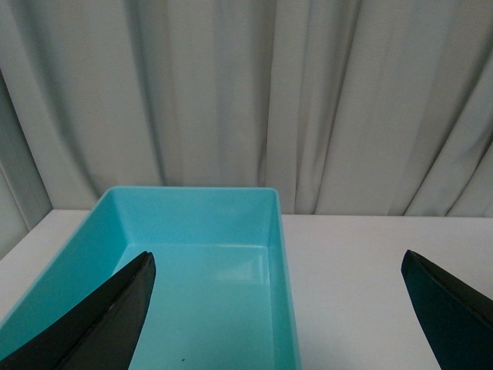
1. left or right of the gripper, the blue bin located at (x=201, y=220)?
left
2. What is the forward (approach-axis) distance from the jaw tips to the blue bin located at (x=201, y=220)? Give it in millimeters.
290
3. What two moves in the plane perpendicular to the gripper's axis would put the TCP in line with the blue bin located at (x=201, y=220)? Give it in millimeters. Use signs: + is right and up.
[-74, -196]
